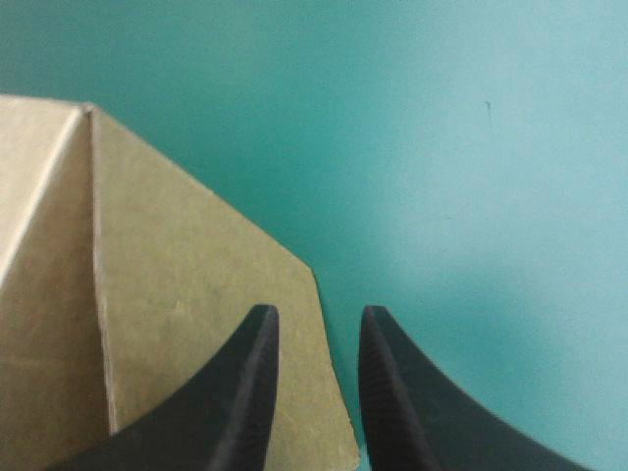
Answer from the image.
<question>How far from the camera would you say point (517, 234) is?
[A] 16.6 inches [B] 5.7 inches [C] 28.3 inches [D] 9.8 inches</question>
<answer>[D] 9.8 inches</answer>
<question>Which is farther out, point (125, 43) or point (553, 92)?
[A] point (125, 43) [B] point (553, 92)</question>
<answer>[A] point (125, 43)</answer>
<question>Checking: how far is point (345, 163) from my camera right now?
[A] 7.0 inches [B] 11.1 inches</question>
<answer>[B] 11.1 inches</answer>
<question>is the camera less than 8 inches away from point (408, 138)
[A] No [B] Yes</question>
<answer>[A] No</answer>
<question>How far off is point (423, 235) from whoever took this picture?
[A] 10.3 inches [B] 14.7 inches</question>
<answer>[A] 10.3 inches</answer>
